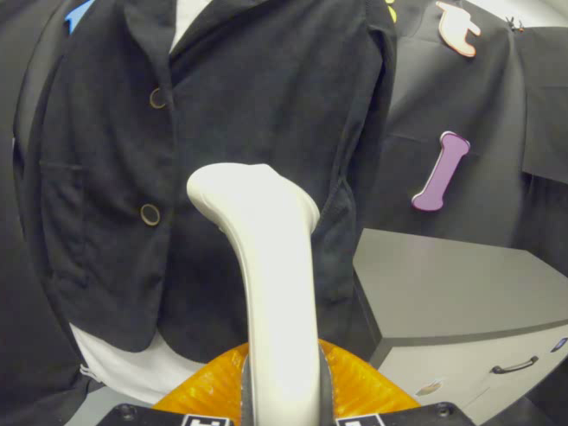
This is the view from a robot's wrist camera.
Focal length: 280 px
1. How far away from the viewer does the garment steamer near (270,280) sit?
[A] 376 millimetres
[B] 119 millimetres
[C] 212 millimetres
B
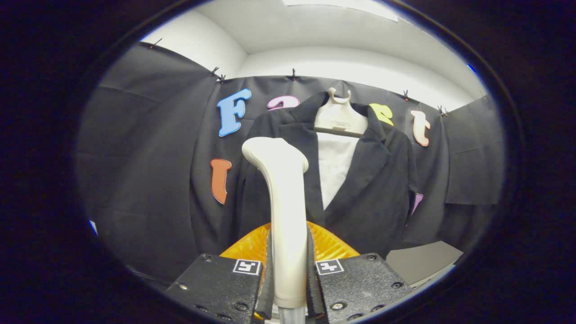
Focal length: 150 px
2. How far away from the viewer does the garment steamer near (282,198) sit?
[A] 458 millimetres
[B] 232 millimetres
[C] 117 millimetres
C
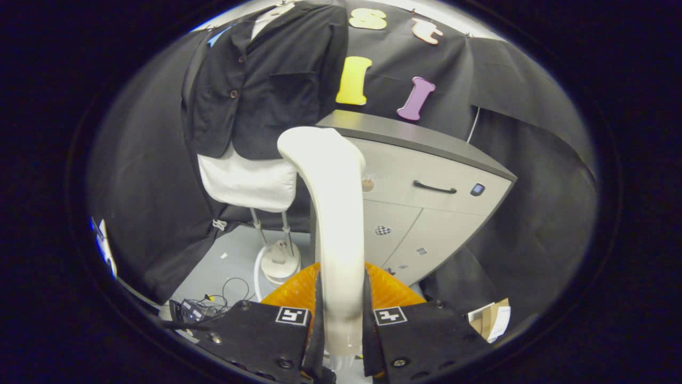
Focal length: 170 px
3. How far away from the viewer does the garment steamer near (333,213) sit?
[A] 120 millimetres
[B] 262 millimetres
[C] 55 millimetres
A
